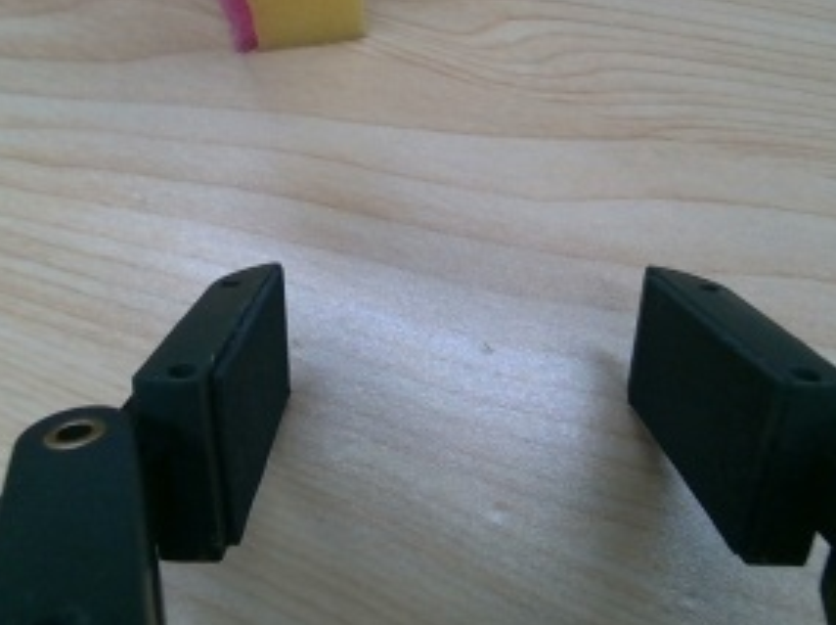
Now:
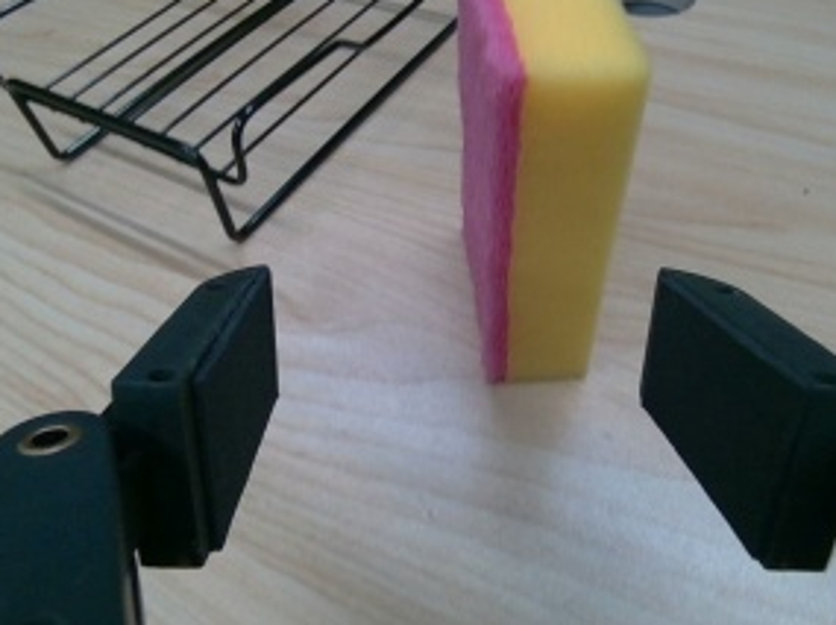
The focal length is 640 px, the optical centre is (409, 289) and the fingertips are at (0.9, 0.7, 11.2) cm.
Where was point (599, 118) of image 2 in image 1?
out of view
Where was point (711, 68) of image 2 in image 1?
out of view
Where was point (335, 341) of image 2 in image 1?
[32, 23]
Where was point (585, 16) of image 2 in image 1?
out of view
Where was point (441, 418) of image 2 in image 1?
[172, 94]
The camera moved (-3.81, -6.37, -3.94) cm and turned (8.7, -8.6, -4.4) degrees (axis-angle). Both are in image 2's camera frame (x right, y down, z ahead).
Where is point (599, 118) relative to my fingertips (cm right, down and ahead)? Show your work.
In image 1: out of view, so can't triangulate
Depth ≈ 12.1 cm
Right of the camera = (x - centre x) · depth / focal length = (599 - 409) · 12.1 / 640 = 3.6 cm
Down from the camera = (y - centre y) · depth / focal length = (118 - 289) · 12.1 / 640 = -3.2 cm
Offset = (right, down, depth) - fingertips = (3.6, -3.2, 12.1) - (0.9, 0.7, 11.2) = (2.7, -3.9, 0.9) cm
Between the fingers? no
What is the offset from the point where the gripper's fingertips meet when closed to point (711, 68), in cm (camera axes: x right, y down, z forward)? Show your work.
In image 1: out of view, so can't triangulate
Depth ≈ 29.4 cm
Right of the camera = (x - centre x) · depth / focal length = (711 - 409) · 29.4 / 640 = 13.9 cm
Down from the camera = (y - centre y) · depth / focal length = (68 - 289) · 29.4 / 640 = -10.2 cm
Offset = (right, down, depth) - fingertips = (13.9, -10.2, 29.4) - (0.9, 0.7, 11.2) = (13.0, -10.9, 18.2) cm
Between the fingers? no
